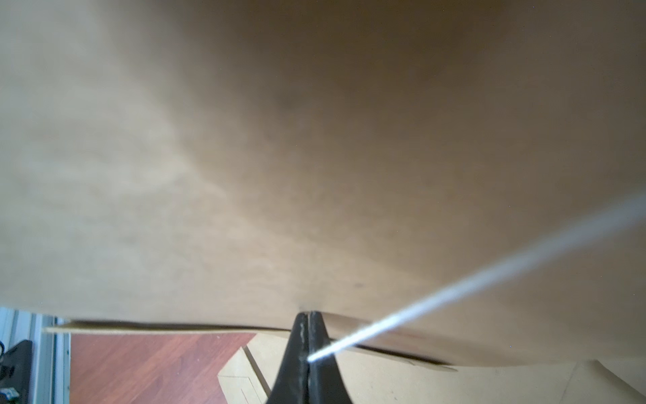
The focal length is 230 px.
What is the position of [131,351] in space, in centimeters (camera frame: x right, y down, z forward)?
(-24.3, 19.3, 30.5)

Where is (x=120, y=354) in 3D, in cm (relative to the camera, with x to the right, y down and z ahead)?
(-25.9, 19.7, 30.6)

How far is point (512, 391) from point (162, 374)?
1.236 feet

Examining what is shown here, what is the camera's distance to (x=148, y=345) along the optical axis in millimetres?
306

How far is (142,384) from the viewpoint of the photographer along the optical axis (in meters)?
0.28

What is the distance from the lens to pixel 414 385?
0.22 metres

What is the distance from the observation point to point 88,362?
30.9 cm

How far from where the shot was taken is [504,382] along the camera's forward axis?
8.30 inches

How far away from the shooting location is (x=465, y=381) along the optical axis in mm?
217

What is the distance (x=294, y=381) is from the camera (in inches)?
2.45

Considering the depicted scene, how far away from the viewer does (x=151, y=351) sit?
0.30m

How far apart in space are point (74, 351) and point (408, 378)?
1.471ft

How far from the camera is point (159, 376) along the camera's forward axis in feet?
0.91

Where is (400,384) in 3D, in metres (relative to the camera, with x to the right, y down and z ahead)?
(0.089, 0.173, 0.225)
